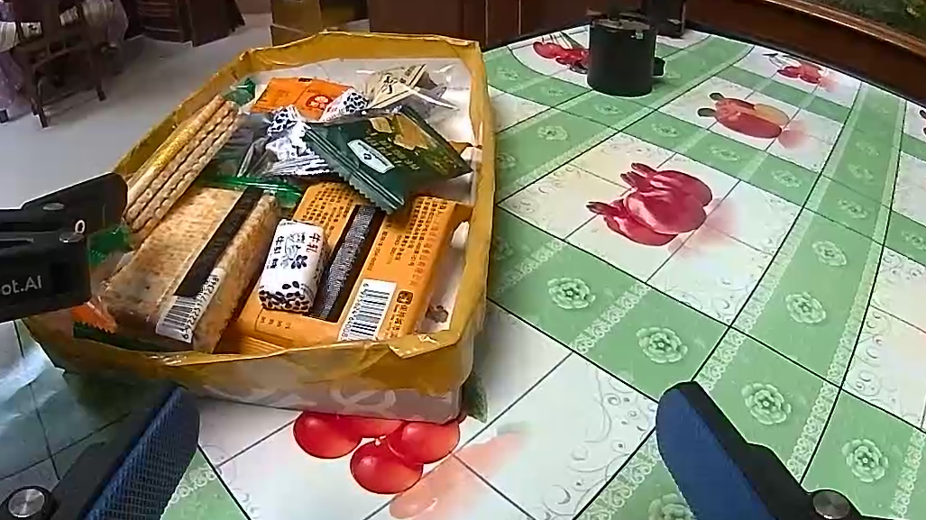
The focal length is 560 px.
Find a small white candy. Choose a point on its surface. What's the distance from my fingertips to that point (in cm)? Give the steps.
Where the fingertips would meet: pixel (430, 374), depth ~ 12.9 cm
Small white candy: pixel (292, 263), depth ~ 20.2 cm
Ahead = object depth - fingertip depth = 20.2 - 12.9 = 7.3 cm
Right of the fingertips ~ -5.0 cm
Down from the fingertips ~ -2.1 cm
Total distance = sqrt(ahead**2 + right**2 + down**2) = sqrt(7.3**2 + (-5.0)**2 + (-2.1)**2) = 9.1 cm
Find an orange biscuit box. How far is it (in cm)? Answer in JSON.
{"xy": [380, 278], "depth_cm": 21.0}
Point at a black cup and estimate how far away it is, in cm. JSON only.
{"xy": [622, 53], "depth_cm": 40.9}
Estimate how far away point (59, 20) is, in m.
2.343
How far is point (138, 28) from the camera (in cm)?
369.6
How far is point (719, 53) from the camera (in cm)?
53.6
